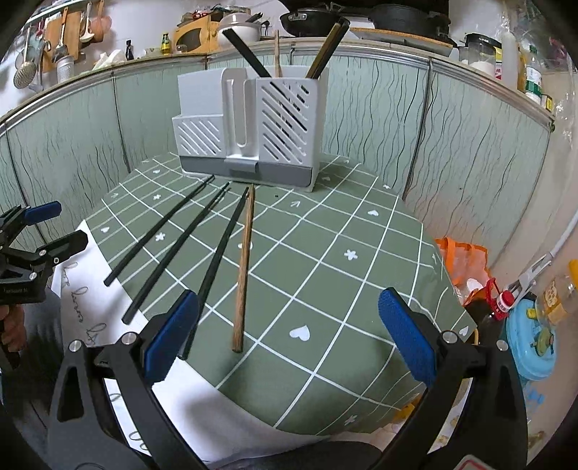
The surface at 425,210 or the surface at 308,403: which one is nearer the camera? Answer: surface at 308,403
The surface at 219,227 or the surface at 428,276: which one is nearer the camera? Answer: surface at 428,276
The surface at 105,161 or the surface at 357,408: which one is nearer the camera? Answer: surface at 357,408
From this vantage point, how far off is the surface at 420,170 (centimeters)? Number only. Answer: 55.8
